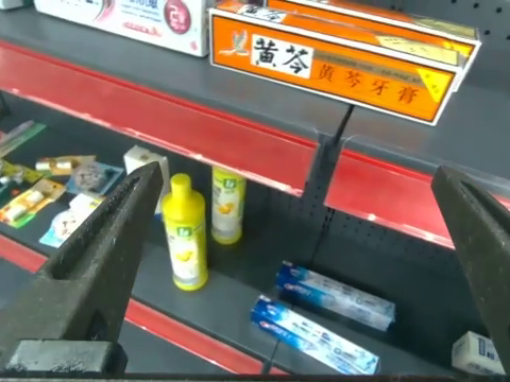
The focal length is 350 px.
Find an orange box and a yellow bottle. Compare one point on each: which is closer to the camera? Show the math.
Orange box: at (447, 35), depth ≈ 28.8 cm
Yellow bottle: at (183, 205), depth ≈ 47.2 cm
Depths: 28.8 < 47.2
Closer: orange box
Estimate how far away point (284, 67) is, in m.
0.28
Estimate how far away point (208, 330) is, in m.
0.56
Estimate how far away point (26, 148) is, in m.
0.80
